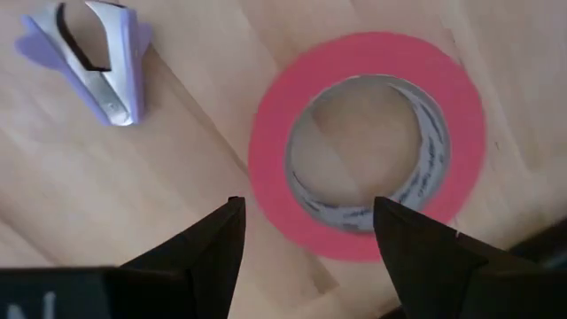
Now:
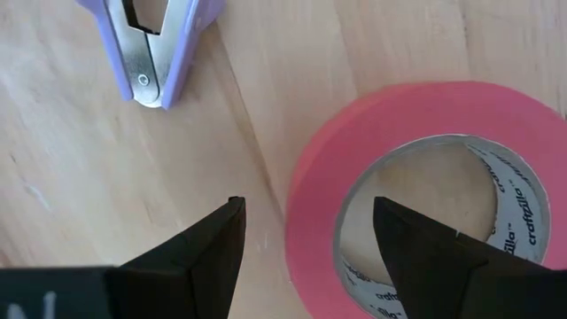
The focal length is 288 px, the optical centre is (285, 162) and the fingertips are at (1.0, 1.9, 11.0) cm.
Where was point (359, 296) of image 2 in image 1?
[325, 218]
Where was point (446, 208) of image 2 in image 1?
[378, 133]
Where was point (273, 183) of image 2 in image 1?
[237, 153]
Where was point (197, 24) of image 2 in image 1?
[135, 55]
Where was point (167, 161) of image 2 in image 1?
[153, 160]
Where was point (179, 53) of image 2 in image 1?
[130, 80]
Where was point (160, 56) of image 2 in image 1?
[118, 85]
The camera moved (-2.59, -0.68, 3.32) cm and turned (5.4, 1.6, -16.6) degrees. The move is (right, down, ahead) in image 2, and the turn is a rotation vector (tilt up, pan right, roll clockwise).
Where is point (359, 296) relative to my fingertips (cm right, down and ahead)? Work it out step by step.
In image 1: (325, 218)
Lens distortion: small
Corrected for the turn = (325, 218) rotated by (-5.4, -1.6, 16.6) degrees = (296, 254)
Shift in x = 296 - 359 = -63 px
Pixels from centre = 296 - 285 = 11 px
Depth = (focal length * move right - pixels from centre * move ahead) / shift = (288 * (-2.59) - 11 * 3.32) / (-63) = (-745.92 - 36.52) / (-63) = -782.44 / (-63) = 12.4 cm
Right of the camera = (x - centre x) * depth / focal length = (359 - 285) * 12.4 / 288 = 3.2 cm
Down from the camera = (y - centre y) * depth / focal length = (296 - 162) * 12.4 / 288 = 5.8 cm
Offset = (right, down, depth) - fingertips = (3.2, 5.8, 12.4) - (1.0, 1.9, 11.0) = (2.2, 3.9, 1.4) cm
If I closed now, would that point be between the fingertips? no
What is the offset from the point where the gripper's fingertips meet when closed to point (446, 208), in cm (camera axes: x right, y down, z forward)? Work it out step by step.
In image 1: (378, 133)
Lens distortion: small
Corrected for the turn = (378, 133) rotated by (-5.4, -1.6, 16.6) degrees = (370, 186)
Shift in x = 370 - 446 = -76 px
Pixels from centre = 370 - 285 = 85 px
Depth = (focal length * move right - pixels from centre * move ahead) / shift = (288 * (-2.59) - 85 * 3.32) / (-76) = (-745.92 - 282.2) / (-76) = -1028.12 / (-76) = 13.5 cm
Right of the camera = (x - centre x) * depth / focal length = (446 - 285) * 13.5 / 288 = 7.5 cm
Down from the camera = (y - centre y) * depth / focal length = (208 - 162) * 13.5 / 288 = 2.2 cm
Offset = (right, down, depth) - fingertips = (7.5, 2.2, 13.5) - (1.0, 1.9, 11.0) = (6.5, 0.3, 2.5) cm
If I closed now, would that point be between the fingertips? no
